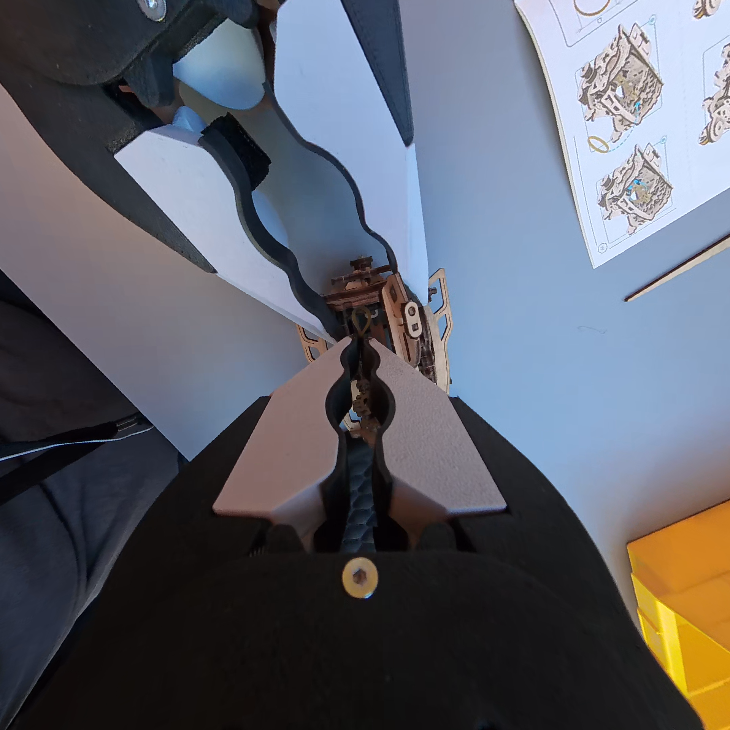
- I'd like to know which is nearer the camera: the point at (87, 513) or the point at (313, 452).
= point at (313, 452)
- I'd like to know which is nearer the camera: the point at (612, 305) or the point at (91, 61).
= point at (91, 61)
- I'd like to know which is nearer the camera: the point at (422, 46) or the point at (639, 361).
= point at (422, 46)
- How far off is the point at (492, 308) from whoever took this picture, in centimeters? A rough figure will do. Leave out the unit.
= 21
